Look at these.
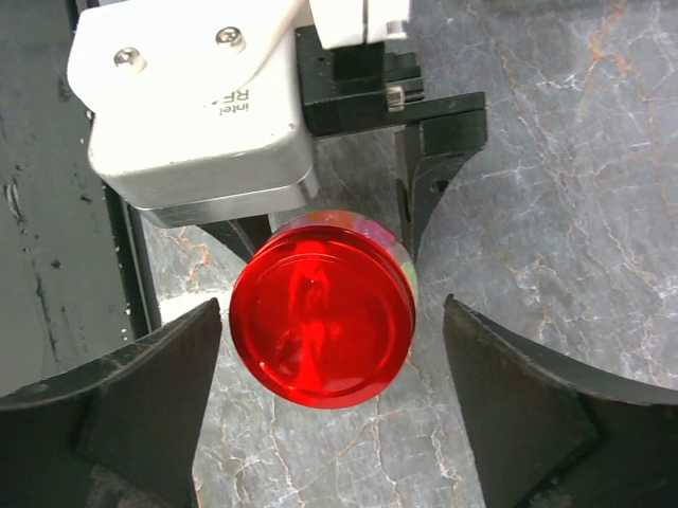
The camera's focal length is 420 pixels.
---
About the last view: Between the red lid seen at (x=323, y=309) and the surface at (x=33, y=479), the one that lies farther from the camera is the red lid seen at (x=323, y=309).
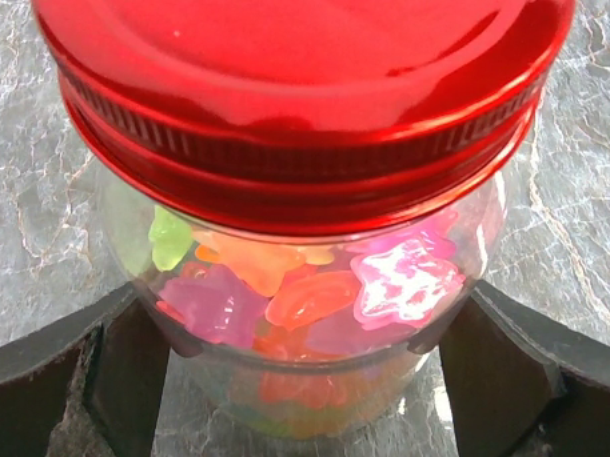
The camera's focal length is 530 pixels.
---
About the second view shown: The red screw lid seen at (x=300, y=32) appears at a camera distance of 5.2 cm.
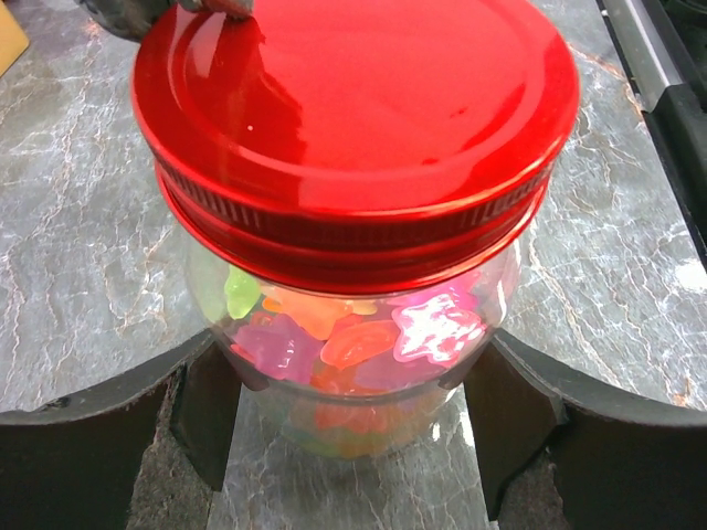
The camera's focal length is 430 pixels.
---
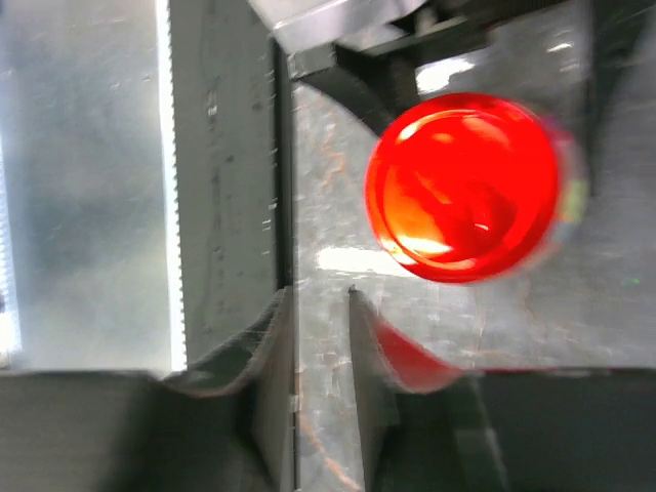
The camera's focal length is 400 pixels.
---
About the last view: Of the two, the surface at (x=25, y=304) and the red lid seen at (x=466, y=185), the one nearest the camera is the red lid seen at (x=466, y=185).
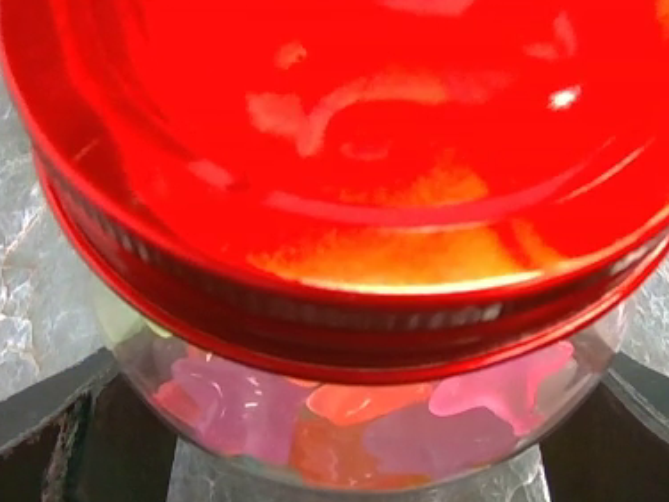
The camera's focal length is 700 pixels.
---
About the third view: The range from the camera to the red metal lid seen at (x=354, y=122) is 5.4 cm.
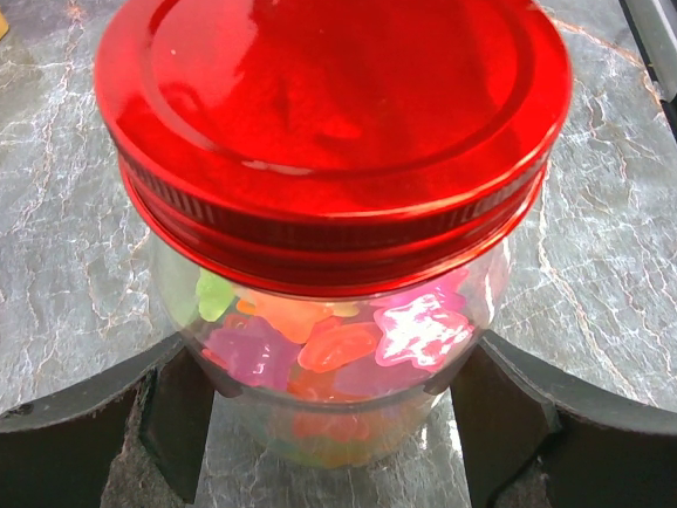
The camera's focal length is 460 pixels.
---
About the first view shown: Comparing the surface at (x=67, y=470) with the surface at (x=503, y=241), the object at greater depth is the surface at (x=503, y=241).
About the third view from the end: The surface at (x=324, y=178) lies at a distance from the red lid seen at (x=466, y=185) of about 18.5 cm.
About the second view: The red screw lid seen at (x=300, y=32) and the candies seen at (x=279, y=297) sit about 3.4 cm from each other.
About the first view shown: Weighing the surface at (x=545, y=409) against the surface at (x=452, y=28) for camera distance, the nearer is the surface at (x=545, y=409).
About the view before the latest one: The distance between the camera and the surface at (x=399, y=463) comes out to 8.3 cm.
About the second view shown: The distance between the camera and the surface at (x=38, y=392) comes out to 7.3 cm.
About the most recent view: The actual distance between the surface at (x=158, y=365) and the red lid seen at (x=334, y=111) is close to 7.0 cm.
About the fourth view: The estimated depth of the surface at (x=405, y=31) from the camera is 17.9 cm.
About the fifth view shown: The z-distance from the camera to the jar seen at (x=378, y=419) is 7.7 cm.
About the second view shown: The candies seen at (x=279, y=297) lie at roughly 6.9 cm from the camera.
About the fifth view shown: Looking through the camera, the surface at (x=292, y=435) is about 8.1 cm away.
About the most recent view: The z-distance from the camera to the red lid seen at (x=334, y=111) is 5.4 cm.
